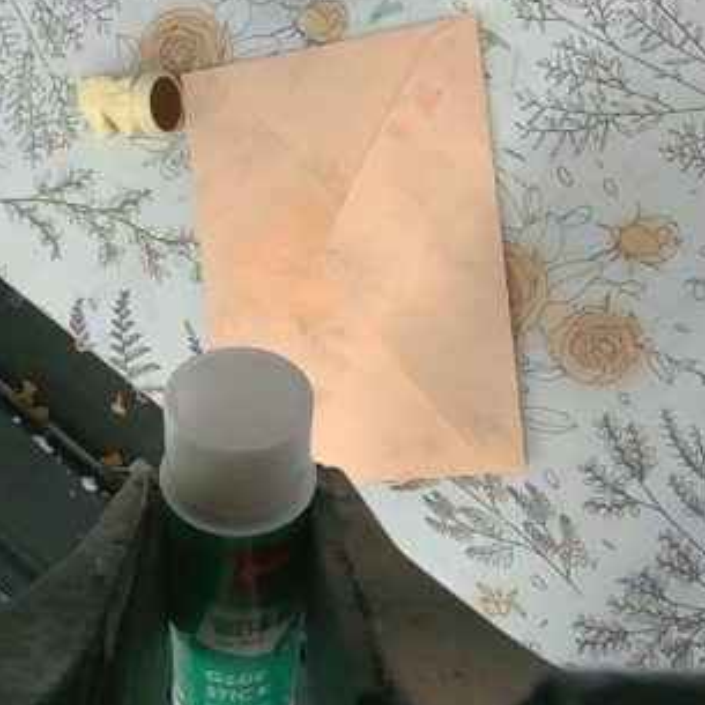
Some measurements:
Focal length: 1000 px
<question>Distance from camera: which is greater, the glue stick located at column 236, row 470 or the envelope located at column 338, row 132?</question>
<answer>envelope</answer>
